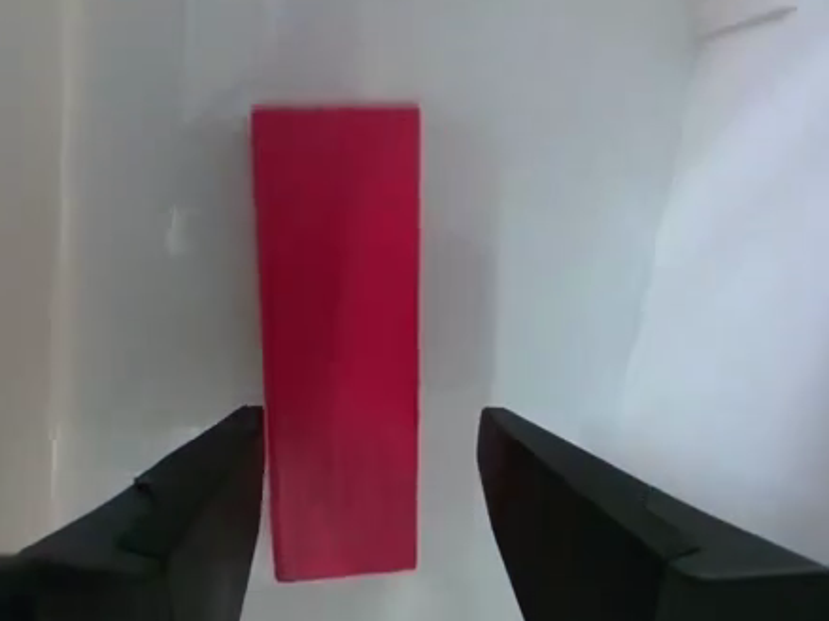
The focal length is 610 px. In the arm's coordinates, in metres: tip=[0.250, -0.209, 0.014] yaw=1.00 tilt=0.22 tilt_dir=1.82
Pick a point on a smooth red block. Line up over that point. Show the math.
Smooth red block: pixel (333, 153)
Spot straight below the gripper: (380, 434)
Error right in the image ≈ -0.009 m
Error up in the image ≈ 0.049 m
Image right, in the arm's axes = (cos(yaw), sin(yaw)) = (cos(1.00), sin(1.00)) = (0.540, 0.841)
Image up, in the arm's axes = (-sin(yaw), cos(yaw)) = (-0.841, 0.540)
Move = error right × image right + error up × image up = -0.009 × (0.540, 0.841) + 0.049 × (-0.841, 0.540) = (-0.046, 0.019) m
New position = tip + move = (0.250, -0.209) + (-0.046, 0.019) = (0.204, -0.190) m
Length of the move = √((-0.046)² + 0.019²) = 0.050 m
Already lined up (within 0.02 m)? 0.050 ≥ 0.02, so no
